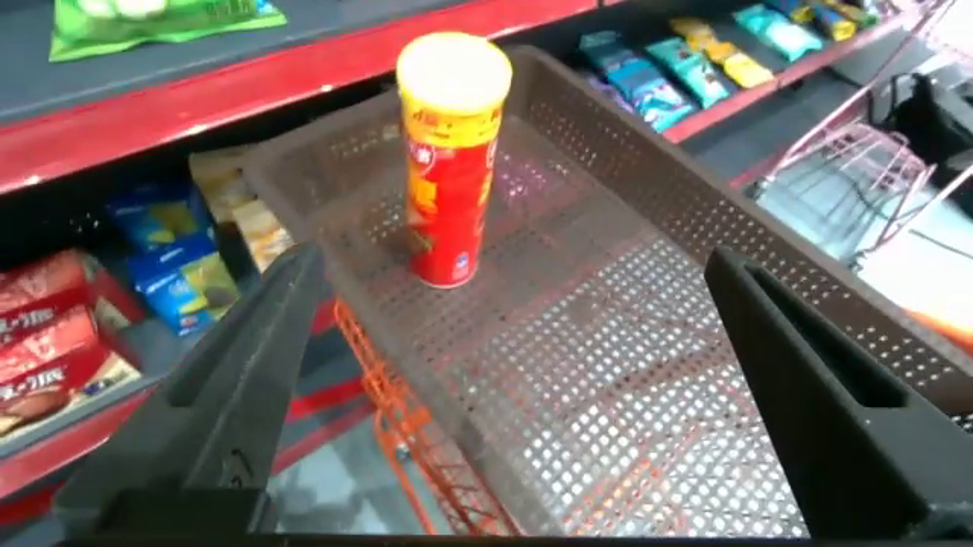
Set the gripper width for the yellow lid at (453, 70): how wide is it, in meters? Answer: Around 0.069 m, I'd say.
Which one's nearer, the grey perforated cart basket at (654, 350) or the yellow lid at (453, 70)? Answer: Looks like the yellow lid.
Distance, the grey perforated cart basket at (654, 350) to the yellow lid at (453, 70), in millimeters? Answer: They're about 297 mm apart.
